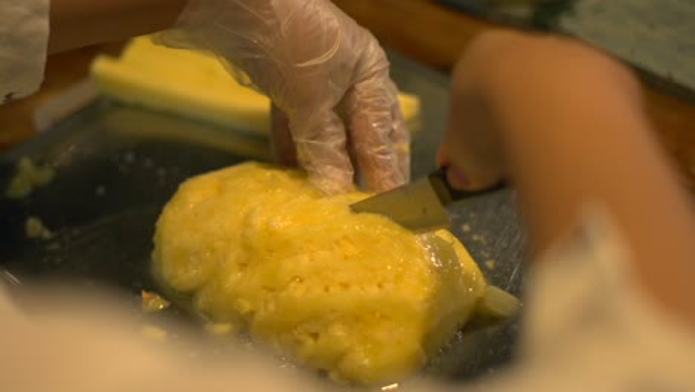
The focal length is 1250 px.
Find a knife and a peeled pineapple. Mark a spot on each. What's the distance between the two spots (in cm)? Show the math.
Knife: pixel (419, 202), depth: about 57.3 cm
Peeled pineapple: pixel (314, 273), depth: about 58.0 cm
Offset in the image plane: about 5.9 cm
Depth offset = 58.0 - 57.3 = 0.7 cm
Total distance = sqrt(offset in the image plane^2 + depth offset^2) = sqrt(5.9^2 + 0.7^2) = 5.9 cm
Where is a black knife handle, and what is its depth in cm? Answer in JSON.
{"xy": [456, 193], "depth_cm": 52.8}
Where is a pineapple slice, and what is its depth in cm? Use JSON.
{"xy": [192, 86], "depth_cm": 74.4}
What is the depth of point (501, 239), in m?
0.659
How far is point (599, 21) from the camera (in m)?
0.839
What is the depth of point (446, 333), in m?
0.594
